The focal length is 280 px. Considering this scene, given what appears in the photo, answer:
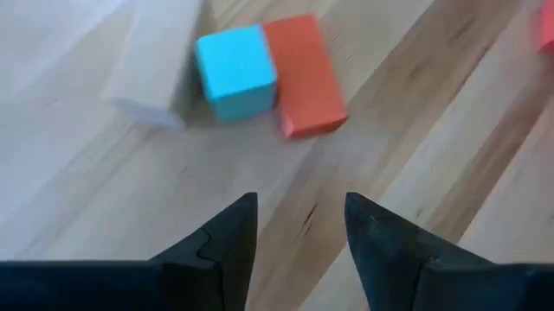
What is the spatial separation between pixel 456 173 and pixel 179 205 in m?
0.145

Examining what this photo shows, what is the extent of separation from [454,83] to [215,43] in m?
0.134

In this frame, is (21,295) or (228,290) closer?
(21,295)

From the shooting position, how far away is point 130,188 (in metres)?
0.137

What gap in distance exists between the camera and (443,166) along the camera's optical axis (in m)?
0.149

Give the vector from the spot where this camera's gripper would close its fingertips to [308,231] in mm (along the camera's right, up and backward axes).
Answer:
(5, -17, -29)

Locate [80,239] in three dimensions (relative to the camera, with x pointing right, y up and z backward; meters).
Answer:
(-0.094, -0.039, -0.131)

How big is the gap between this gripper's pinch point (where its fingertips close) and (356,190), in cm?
4.5

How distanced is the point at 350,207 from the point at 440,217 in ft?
0.243

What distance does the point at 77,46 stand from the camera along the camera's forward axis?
15.0 centimetres

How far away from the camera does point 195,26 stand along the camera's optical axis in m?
0.123

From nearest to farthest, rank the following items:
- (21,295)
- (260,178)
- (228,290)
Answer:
(21,295), (228,290), (260,178)

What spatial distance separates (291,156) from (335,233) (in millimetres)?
44

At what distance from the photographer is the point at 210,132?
0.145 metres

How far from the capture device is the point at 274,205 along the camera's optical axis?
0.140 m

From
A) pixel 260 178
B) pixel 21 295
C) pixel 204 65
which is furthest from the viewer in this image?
pixel 260 178

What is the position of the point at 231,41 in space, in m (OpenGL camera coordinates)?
(-0.021, 0.051, -0.122)

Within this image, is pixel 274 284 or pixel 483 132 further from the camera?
pixel 483 132

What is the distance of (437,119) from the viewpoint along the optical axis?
6.07 inches

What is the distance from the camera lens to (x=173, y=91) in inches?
4.64

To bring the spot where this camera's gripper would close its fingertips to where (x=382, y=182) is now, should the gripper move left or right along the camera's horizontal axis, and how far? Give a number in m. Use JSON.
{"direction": "right", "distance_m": 0.044}

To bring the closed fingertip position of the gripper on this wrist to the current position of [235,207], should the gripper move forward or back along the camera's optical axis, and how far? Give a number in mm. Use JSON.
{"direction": "back", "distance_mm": 20}

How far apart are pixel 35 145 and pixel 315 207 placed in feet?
0.469

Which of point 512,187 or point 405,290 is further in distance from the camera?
point 512,187

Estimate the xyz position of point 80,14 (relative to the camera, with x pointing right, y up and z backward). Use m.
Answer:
(-0.109, 0.080, -0.154)

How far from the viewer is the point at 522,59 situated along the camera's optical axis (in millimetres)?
165

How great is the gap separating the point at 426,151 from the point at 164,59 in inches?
5.40
